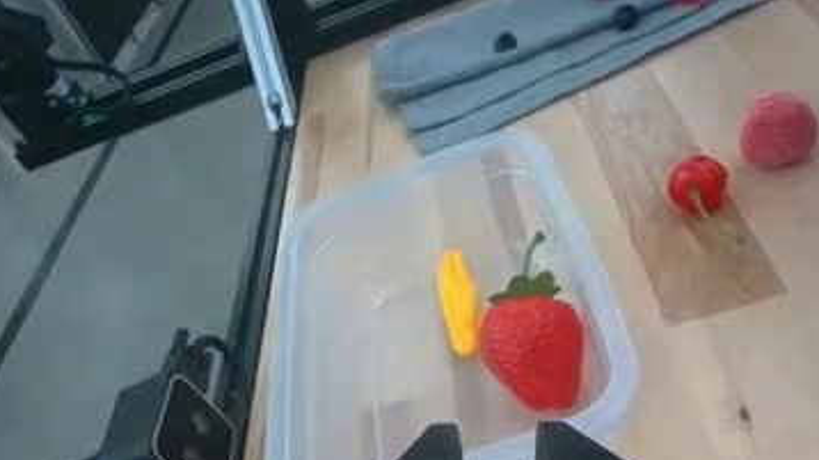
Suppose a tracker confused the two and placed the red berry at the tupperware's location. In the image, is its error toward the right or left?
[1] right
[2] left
[2] left
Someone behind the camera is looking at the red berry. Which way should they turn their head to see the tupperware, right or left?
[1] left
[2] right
[1] left
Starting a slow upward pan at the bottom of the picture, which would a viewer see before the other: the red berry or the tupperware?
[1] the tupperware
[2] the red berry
[1] the tupperware
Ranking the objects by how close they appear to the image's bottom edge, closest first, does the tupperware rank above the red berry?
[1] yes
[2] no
[1] yes
